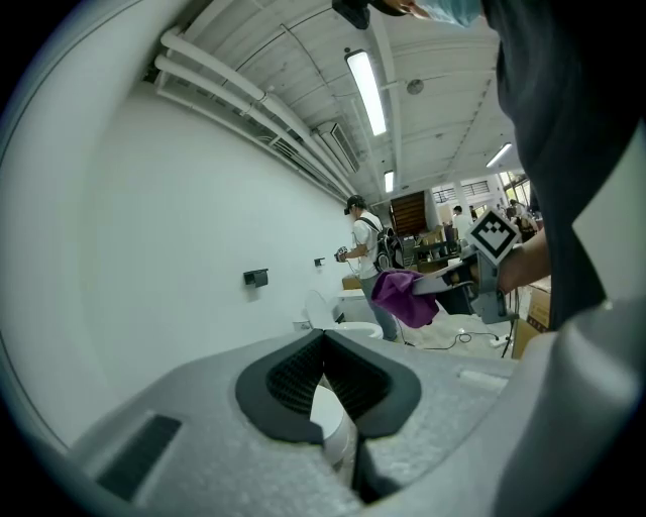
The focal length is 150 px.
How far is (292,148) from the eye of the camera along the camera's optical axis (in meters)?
1.761

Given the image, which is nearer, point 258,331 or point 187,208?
point 187,208

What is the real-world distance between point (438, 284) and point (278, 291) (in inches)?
54.90

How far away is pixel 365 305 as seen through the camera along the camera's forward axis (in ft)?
6.799

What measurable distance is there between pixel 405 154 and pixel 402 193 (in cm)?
194.3

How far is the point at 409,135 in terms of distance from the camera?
2102mm

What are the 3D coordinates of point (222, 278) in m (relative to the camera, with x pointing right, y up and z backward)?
(-0.714, -0.154, -0.957)

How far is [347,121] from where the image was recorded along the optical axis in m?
1.726

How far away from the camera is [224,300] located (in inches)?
36.86

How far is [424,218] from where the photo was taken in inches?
188.14

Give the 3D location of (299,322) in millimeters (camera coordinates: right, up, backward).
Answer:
(-204, -558, -1214)

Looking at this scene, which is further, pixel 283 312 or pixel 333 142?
pixel 333 142

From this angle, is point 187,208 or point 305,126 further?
point 305,126

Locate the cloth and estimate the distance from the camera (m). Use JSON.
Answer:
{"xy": [403, 296], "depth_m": 0.244}

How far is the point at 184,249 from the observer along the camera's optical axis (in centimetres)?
74.9

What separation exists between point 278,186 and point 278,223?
512 mm

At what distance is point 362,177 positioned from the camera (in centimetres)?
345.2

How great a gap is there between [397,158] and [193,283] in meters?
3.528
